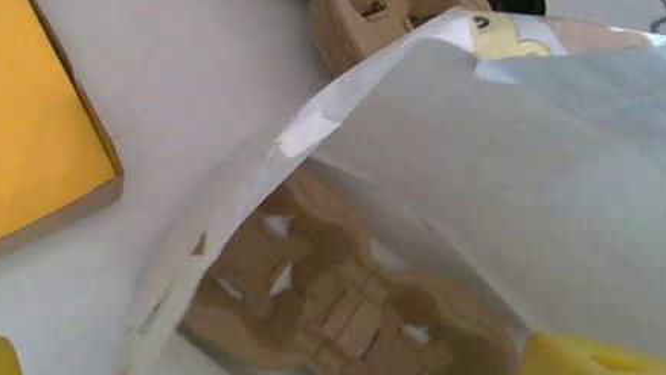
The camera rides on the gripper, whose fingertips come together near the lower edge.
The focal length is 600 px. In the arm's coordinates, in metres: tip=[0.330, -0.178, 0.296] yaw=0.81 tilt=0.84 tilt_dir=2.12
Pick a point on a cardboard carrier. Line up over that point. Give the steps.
Cardboard carrier: at (342, 336)
Going straight down, the gripper lands at: (139, 366)
Offset right in the picture ≈ 0.111 m
Offset up in the picture ≈ 0.016 m
Picture right, in the arm's axes = (cos(yaw), sin(yaw)) = (cos(0.81), sin(0.81)) = (0.689, 0.724)
Picture up, in the arm's axes = (-sin(yaw), cos(yaw)) = (-0.724, 0.689)
Move = offset right * picture right + offset up * picture up = 0.111 * (0.689, 0.724) + 0.016 * (-0.724, 0.689) = (0.065, 0.091) m
Goal = tip + move = (0.330, -0.178) + (0.065, 0.091) = (0.395, -0.087) m
Length of the move = sqrt(0.065^2 + 0.091^2) = 0.112 m
Lined up before moving (within 0.02 m)? 0.112 >= 0.02, so no
